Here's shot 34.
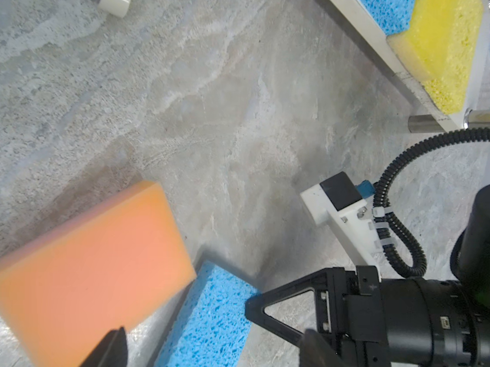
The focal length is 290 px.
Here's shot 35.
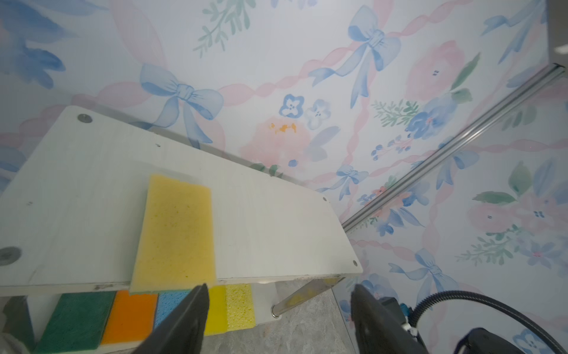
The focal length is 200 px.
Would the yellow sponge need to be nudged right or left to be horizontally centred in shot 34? left
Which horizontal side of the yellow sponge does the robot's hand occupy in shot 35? right
